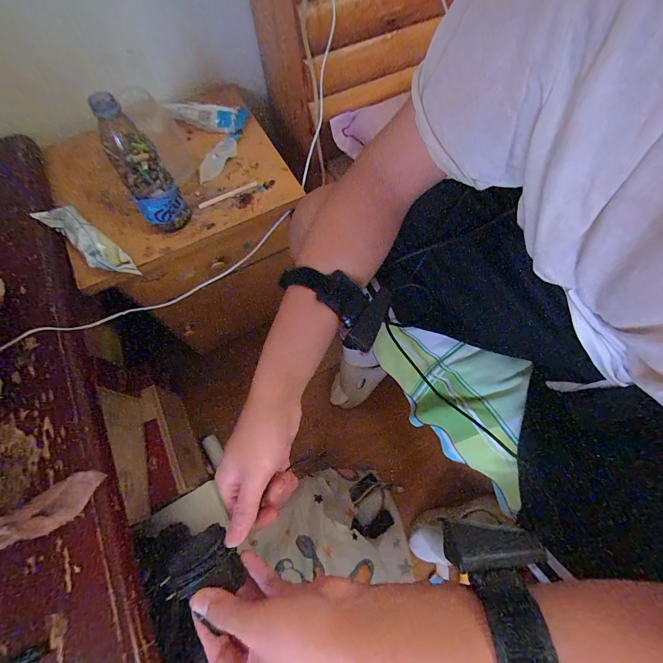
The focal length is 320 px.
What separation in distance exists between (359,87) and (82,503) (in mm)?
747

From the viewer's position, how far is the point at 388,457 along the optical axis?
0.837 m

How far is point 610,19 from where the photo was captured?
0.551 ft

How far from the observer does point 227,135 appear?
61.5cm

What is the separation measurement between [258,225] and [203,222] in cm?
9.2

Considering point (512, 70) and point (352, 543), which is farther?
point (352, 543)

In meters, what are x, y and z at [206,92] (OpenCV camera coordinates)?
(-0.264, -0.507, 0.677)

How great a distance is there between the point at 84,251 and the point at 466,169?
529 mm

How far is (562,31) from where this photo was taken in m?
0.182

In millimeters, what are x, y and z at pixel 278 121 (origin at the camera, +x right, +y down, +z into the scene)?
(-112, -449, 679)

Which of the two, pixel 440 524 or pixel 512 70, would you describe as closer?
pixel 512 70

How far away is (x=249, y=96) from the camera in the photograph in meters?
0.722

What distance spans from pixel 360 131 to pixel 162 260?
45.2 cm

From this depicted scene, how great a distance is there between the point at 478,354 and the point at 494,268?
0.558 ft

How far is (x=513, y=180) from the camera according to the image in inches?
11.60

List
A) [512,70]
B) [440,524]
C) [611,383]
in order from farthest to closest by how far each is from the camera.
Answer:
[440,524] → [611,383] → [512,70]

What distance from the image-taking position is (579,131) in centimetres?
21.5

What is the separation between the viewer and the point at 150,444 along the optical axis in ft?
1.998

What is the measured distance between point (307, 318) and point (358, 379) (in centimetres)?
53.4

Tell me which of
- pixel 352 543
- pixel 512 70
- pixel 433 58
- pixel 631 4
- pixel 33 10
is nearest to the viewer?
pixel 631 4

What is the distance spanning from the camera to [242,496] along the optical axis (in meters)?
0.274

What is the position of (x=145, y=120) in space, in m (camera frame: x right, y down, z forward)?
(-0.306, -0.348, 0.527)
